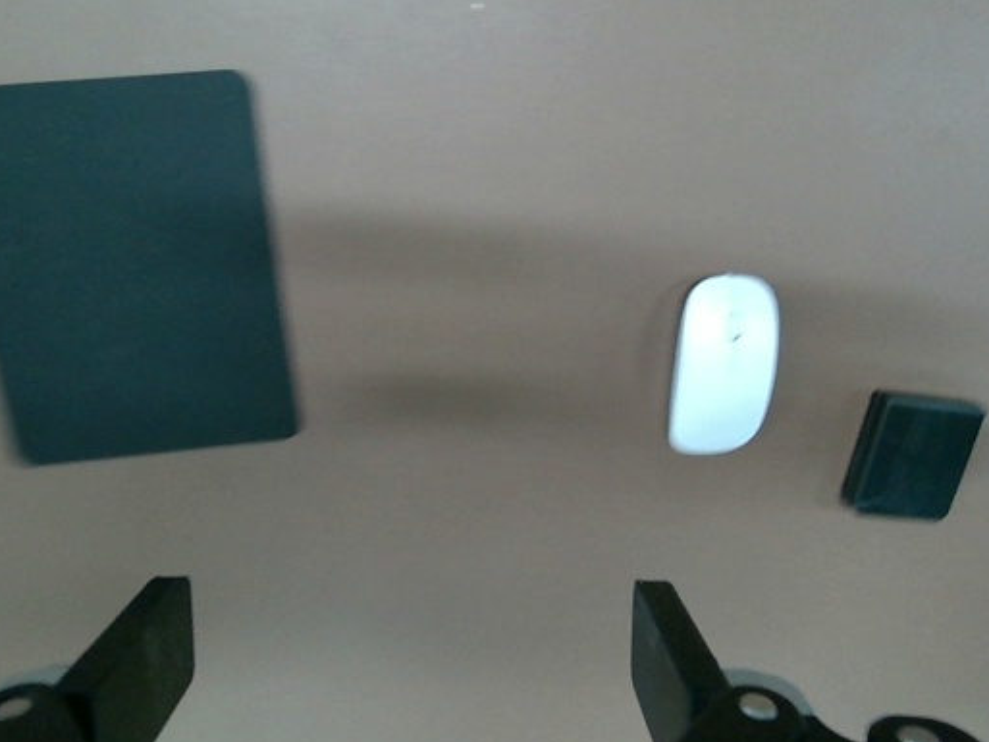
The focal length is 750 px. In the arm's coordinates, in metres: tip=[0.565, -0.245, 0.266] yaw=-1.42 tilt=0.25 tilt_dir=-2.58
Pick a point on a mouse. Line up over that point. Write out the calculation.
Mouse: at (727, 355)
Spot straight below the gripper: (391, 275)
Gap right in the picture ~ 0.197 m
Gap up in the picture ~ -0.055 m
Picture right, in the arm's axes = (cos(yaw), sin(yaw)) = (cos(-1.42), sin(-1.42)) = (0.150, -0.989)
Picture up, in the arm's axes = (-sin(yaw), cos(yaw)) = (0.989, 0.150)
Move = gap right * picture right + gap up * picture up = 0.197 * (0.150, -0.989) + (-0.055) * (0.989, 0.150) = (-0.025, -0.203) m
Target = tip + move = (0.565, -0.245) + (-0.025, -0.203) = (0.540, -0.448) m
Distance to move = sqrt((-0.025)**2 + (-0.203)**2) = 0.205 m
Lined up already (within 0.02 m)? 0.205 >= 0.02, so no
